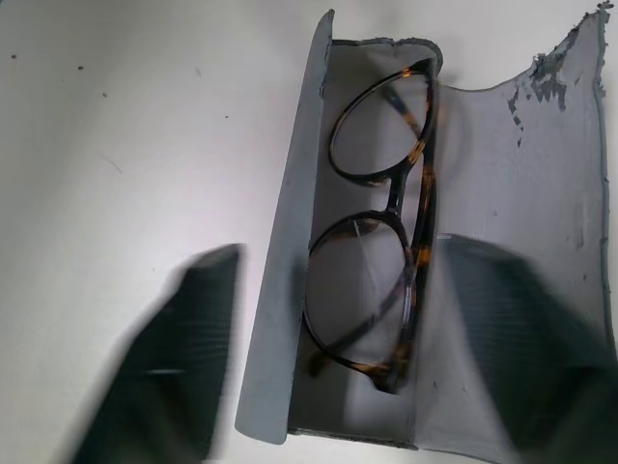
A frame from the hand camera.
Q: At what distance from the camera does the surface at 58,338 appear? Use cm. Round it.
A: Approx. 15 cm
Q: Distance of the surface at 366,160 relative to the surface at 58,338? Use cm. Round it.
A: Approx. 15 cm
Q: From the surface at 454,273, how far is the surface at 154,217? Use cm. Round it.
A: Approx. 13 cm
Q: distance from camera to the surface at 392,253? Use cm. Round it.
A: Approx. 16 cm
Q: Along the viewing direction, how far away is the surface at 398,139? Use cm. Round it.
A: Approx. 17 cm
